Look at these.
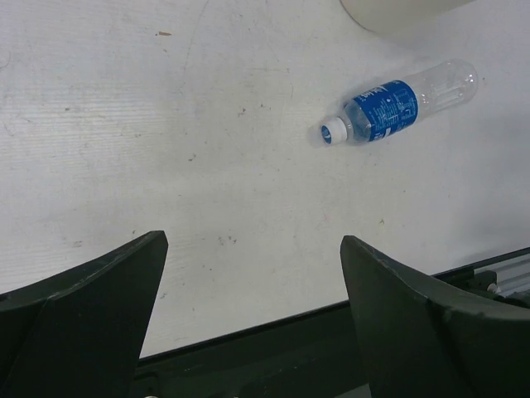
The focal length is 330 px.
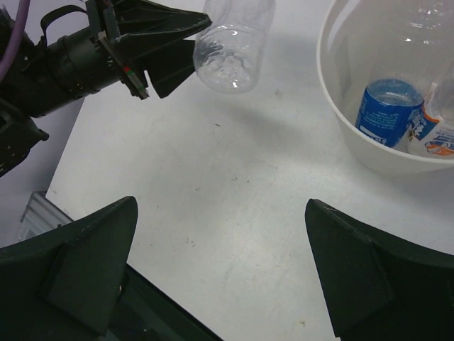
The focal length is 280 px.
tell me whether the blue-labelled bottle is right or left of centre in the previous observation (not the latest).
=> Right
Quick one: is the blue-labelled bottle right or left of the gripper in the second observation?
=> Right
